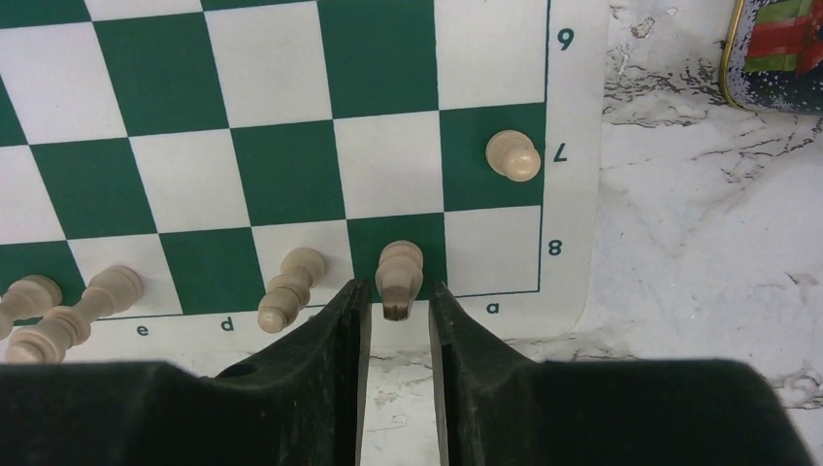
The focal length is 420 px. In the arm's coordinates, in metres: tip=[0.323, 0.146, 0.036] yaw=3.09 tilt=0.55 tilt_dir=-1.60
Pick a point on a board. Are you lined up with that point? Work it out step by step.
Board: pixel (232, 130)
Spot straight below the gripper: (398, 289)
Error right in the picture: about -0.059 m
Error up in the picture: about 0.054 m
Picture right, in the arm's axes = (cos(yaw), sin(yaw)) = (cos(3.09), sin(3.09)) = (-0.999, 0.052)
Picture up, in the arm's axes = (-sin(yaw), cos(yaw)) = (-0.052, -0.999)
Move = error right * picture right + error up * picture up = -0.059 * (-0.999, 0.052) + 0.054 * (-0.052, -0.999) = (0.056, -0.057) m
Goal = tip + move = (0.323, 0.146) + (0.056, -0.057) = (0.379, 0.089) m
Distance to move = sqrt(0.056^2 + (-0.057)^2) = 0.080 m
Lined up (within 0.02 m)? 0.080 >= 0.02, so no
